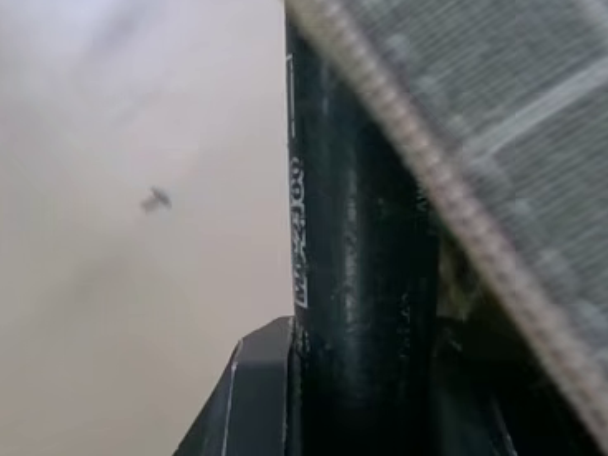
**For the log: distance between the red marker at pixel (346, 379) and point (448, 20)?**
1.5 in

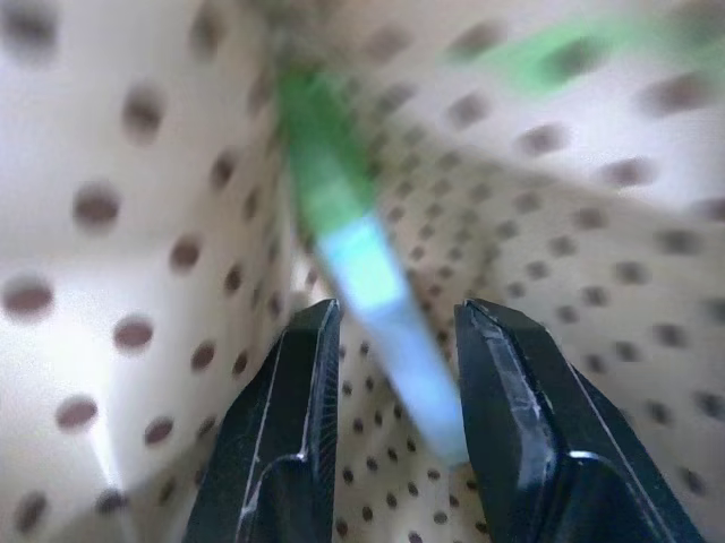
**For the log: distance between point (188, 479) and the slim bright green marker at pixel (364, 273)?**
2.3 in

